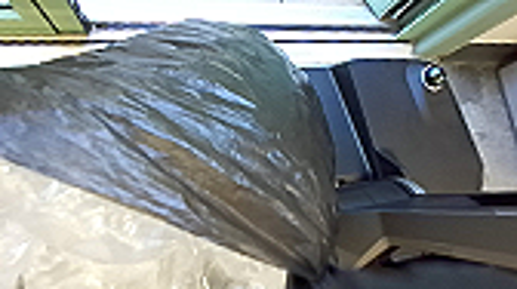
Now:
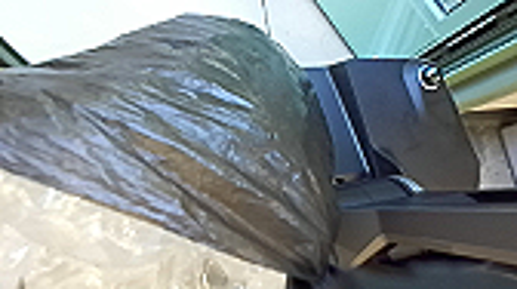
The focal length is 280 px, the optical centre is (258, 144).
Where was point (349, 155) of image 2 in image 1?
[351, 156]
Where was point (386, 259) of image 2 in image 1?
[388, 262]
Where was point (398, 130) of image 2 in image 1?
[401, 132]
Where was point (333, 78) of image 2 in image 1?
[336, 79]
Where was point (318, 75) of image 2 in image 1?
[321, 76]
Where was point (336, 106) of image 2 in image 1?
[340, 108]
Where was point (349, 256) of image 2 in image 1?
[351, 259]
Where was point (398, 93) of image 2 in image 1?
[401, 95]
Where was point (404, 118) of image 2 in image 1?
[407, 119]
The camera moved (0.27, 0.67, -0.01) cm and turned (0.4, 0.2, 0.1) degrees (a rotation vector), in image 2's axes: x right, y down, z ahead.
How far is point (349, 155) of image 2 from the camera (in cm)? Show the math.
In image 1: (351, 156)
Lens distortion: small
Without the rotation = (351, 156) rotated by (-0.4, -0.2, -0.1) degrees = (350, 158)
Disparity in y = 158 − 155 = 3 px, too small to triangulate
Depth ≈ 53.4 cm
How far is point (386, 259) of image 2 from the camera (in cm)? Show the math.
In image 1: (388, 262)
Lens distortion: small
Without the rotation = (388, 262) rotated by (-0.4, -0.2, -0.1) degrees = (387, 264)
Disparity in y = 264 − 259 = 5 px, too small to triangulate
Depth ≈ 27.6 cm
